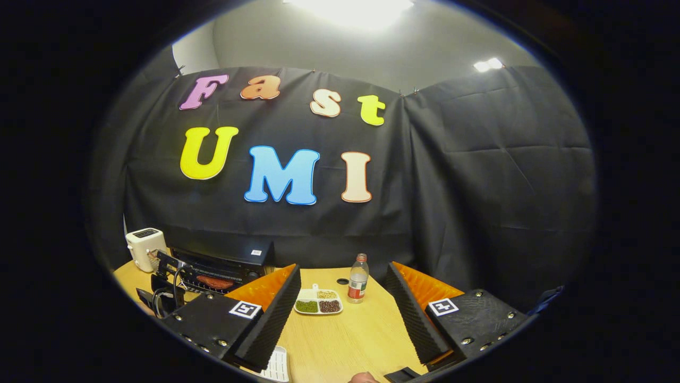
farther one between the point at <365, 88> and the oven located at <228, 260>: The point at <365, 88>.
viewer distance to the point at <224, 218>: 670 mm.
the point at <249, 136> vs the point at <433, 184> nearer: The point at <249, 136>.
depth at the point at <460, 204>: 739 mm.
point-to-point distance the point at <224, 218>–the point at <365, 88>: 1193 mm.
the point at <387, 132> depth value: 937 mm.
